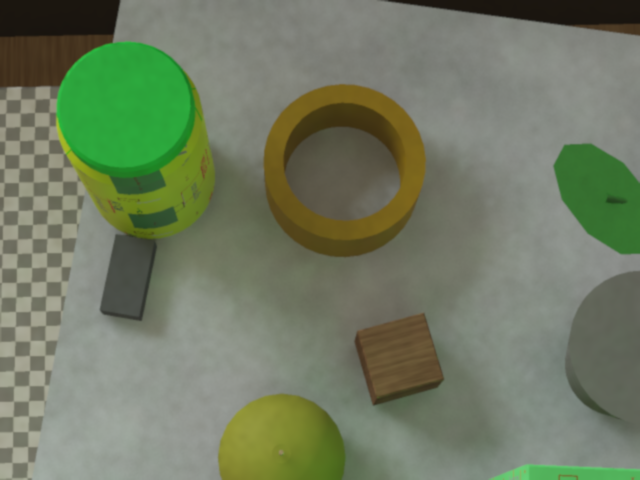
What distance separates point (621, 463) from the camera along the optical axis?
832 millimetres

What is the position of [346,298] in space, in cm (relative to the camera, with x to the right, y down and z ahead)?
(1.7, 3.7, 85.3)

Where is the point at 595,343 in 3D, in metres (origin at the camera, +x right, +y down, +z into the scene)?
(0.159, 0.060, 0.767)

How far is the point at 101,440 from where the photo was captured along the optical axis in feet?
2.721

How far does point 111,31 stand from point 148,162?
88.3 centimetres

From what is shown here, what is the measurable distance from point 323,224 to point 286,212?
24 millimetres

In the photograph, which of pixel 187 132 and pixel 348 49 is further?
pixel 348 49

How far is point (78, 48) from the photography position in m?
1.567

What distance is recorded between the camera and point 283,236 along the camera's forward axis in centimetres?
86.2

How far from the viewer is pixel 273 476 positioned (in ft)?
2.489

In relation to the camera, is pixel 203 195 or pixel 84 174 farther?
pixel 203 195

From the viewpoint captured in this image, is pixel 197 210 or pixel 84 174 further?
pixel 197 210

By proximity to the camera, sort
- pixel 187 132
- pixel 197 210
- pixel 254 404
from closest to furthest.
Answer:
1. pixel 187 132
2. pixel 254 404
3. pixel 197 210

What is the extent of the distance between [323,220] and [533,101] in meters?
0.176

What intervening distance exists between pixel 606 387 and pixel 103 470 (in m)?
0.310

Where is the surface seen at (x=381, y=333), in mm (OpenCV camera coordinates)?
(37, 56, 805)

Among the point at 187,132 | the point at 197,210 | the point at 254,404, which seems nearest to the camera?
the point at 187,132

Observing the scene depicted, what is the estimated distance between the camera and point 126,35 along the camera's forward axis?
892 millimetres

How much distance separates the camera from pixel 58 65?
5.123ft

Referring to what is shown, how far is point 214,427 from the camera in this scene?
2.731ft

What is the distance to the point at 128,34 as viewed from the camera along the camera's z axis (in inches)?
35.11

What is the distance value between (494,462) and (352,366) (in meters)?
0.107
